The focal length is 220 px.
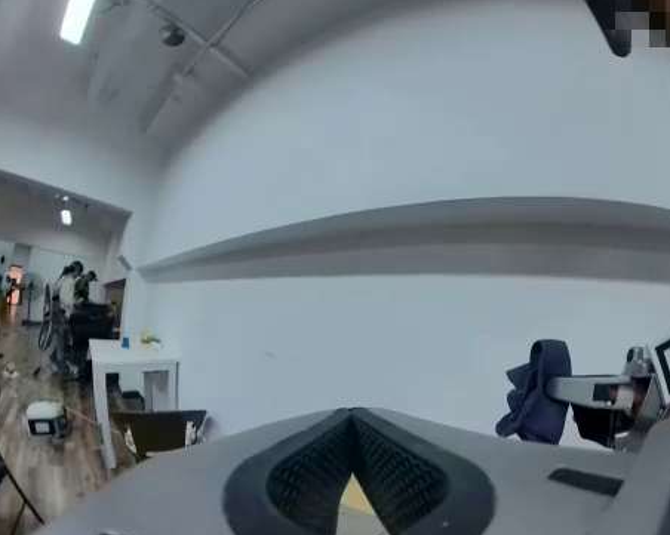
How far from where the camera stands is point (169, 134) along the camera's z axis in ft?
6.75

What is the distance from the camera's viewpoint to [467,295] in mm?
547

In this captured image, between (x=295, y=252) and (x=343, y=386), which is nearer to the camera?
(x=343, y=386)

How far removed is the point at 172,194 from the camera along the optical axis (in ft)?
5.39

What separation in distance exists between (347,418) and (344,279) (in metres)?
0.68

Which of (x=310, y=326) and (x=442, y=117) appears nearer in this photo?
(x=442, y=117)

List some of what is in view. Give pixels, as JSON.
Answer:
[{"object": "cloth", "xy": [537, 390]}]

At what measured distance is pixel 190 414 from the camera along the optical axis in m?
0.82

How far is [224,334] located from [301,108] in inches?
45.27

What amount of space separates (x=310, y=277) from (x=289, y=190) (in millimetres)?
330

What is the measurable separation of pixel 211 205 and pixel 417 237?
1068mm

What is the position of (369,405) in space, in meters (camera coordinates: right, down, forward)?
(0.106, 0.429, 0.611)

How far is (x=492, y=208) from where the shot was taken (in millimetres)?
483

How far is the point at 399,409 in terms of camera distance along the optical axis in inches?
22.08

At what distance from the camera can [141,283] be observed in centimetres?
202.2

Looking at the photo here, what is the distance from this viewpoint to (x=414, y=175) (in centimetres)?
55.5

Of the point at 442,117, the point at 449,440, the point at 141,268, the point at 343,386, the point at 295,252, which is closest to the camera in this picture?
the point at 449,440

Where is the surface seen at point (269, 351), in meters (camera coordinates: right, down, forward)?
(-0.282, 0.350, 0.883)
